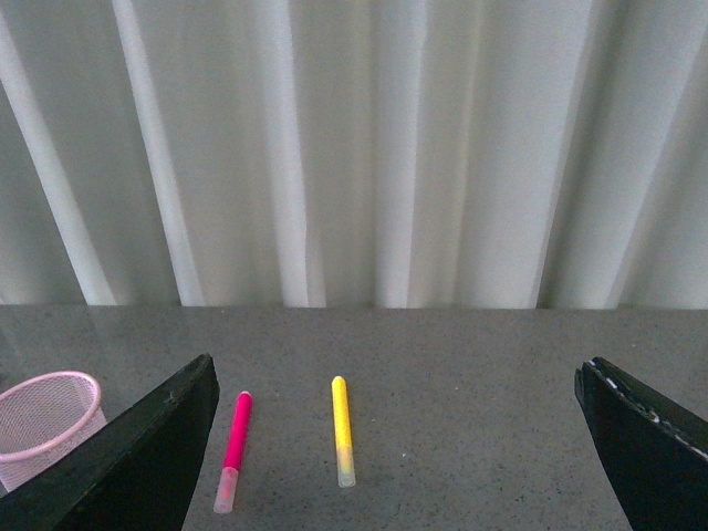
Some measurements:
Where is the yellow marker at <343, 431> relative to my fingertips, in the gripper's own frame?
left by 0.020 meters, down by 0.283 meters, forward by 0.219 meters
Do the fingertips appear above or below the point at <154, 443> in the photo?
above
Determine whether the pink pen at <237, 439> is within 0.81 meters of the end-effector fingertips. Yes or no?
yes
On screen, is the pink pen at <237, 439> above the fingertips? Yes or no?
no
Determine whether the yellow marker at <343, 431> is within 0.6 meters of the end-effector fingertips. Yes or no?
yes
